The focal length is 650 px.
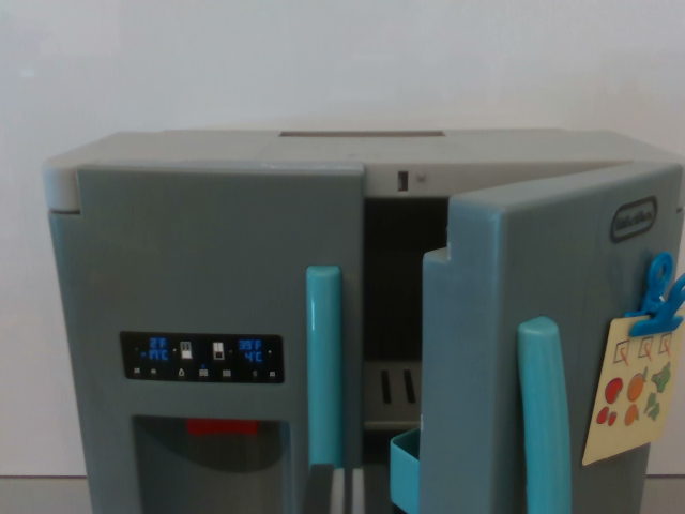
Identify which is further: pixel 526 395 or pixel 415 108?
pixel 415 108

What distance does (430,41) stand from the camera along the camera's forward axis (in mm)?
543

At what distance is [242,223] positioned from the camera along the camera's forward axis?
1.074 feet

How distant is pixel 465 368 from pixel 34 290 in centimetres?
46.6

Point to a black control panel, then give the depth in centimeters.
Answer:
[201, 356], 34.4 centimeters

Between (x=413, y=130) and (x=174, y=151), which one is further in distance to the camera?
(x=413, y=130)

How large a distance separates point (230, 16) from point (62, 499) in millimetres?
469

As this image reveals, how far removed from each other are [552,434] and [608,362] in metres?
0.067

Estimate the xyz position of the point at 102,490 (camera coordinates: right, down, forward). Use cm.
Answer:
(-13.7, 12.7, 37.0)

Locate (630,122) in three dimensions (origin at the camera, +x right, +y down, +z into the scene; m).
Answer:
(0.242, -0.120, 0.562)

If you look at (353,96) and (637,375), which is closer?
(637,375)

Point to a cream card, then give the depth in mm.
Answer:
[632, 394], 336 mm

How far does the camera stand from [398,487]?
32.8 cm

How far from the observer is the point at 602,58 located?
54.9cm

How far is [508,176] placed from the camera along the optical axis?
13.80 inches

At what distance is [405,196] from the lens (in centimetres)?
35.0

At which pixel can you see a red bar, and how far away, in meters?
(223, 426), 0.387 meters

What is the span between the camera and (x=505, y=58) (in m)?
0.548

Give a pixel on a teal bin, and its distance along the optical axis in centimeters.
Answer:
(405, 469), 32.0 centimeters

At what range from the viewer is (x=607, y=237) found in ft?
0.986

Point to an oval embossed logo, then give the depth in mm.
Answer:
(634, 218), 314 mm

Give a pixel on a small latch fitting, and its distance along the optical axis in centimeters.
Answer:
(405,182), 34.7 centimeters

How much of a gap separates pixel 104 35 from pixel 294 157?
29.0 cm
